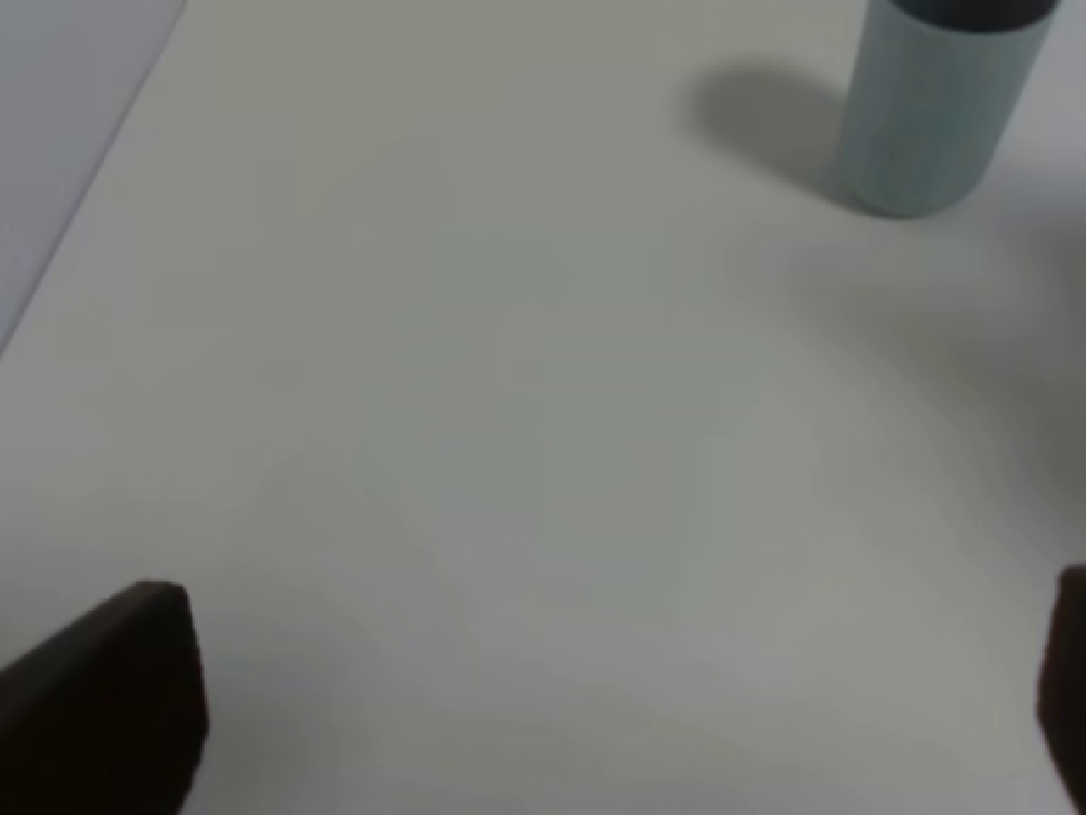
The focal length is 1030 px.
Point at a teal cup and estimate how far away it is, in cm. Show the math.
Location: (934, 102)
Edges: (851, 81), (1008, 117)
Size in the image = sqrt((1008 - 851)^2 + (117 - 81)^2) = 161 px
Actual size ≈ 5.8 cm
Depth = focal length * actual size / size in the image = 1030 * 5.8 / 161 = 37.1 cm
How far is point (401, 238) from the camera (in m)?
0.442
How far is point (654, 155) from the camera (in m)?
0.463
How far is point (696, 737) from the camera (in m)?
0.307
